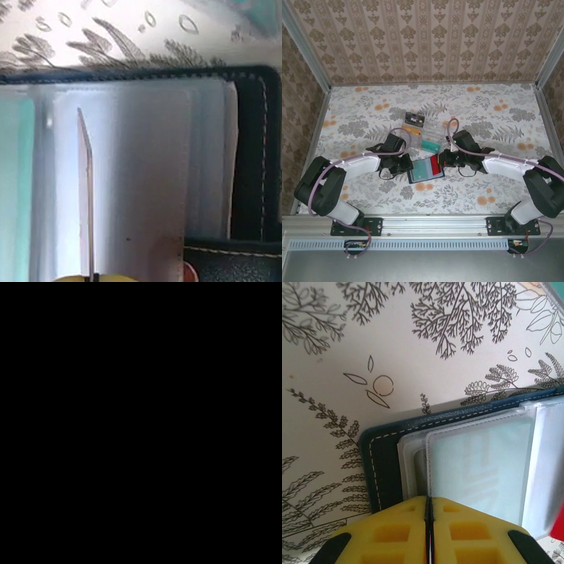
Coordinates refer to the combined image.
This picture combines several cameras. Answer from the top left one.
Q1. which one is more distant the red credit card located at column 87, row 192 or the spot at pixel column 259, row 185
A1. the red credit card located at column 87, row 192

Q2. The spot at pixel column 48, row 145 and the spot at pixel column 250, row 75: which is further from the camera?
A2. the spot at pixel column 48, row 145

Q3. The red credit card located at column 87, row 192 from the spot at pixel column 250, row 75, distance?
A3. approximately 0.060m

